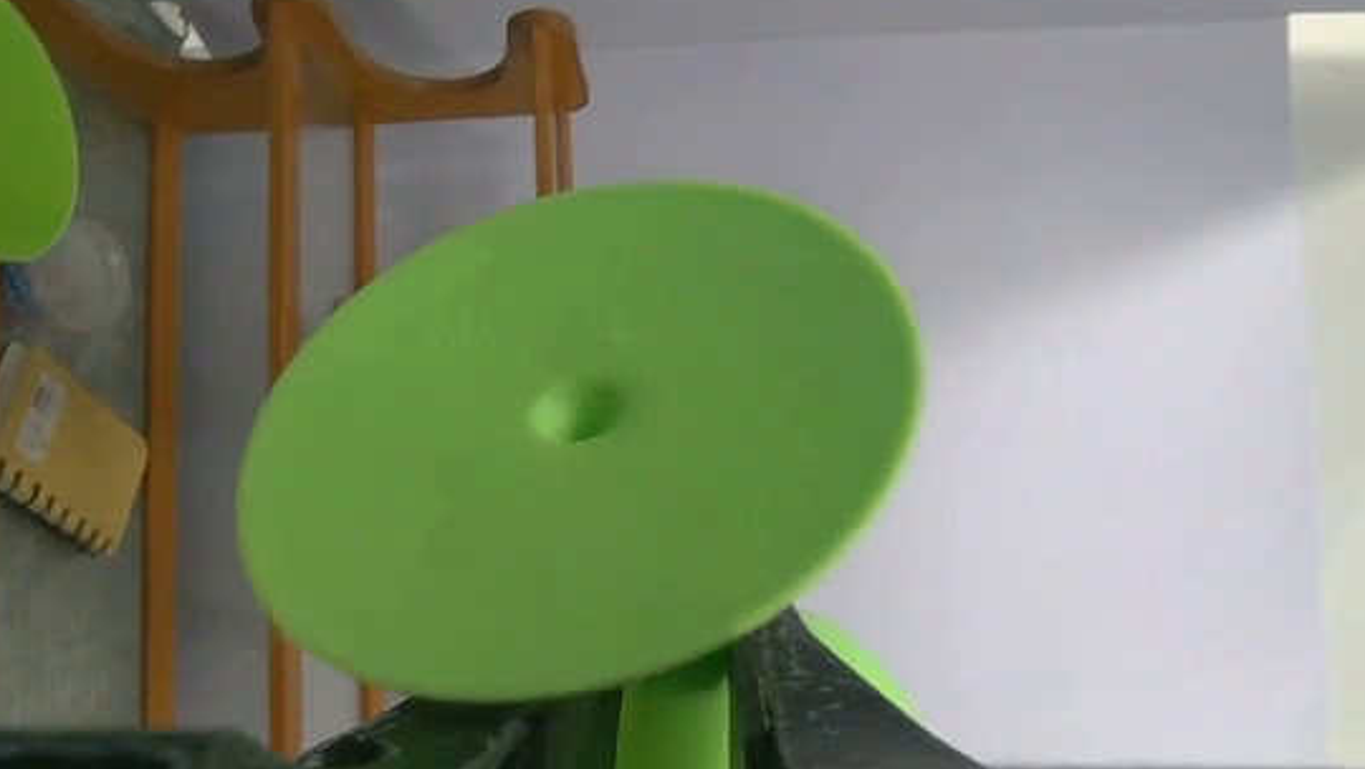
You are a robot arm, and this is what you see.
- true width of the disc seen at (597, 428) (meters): 0.07
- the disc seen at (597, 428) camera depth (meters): 0.11
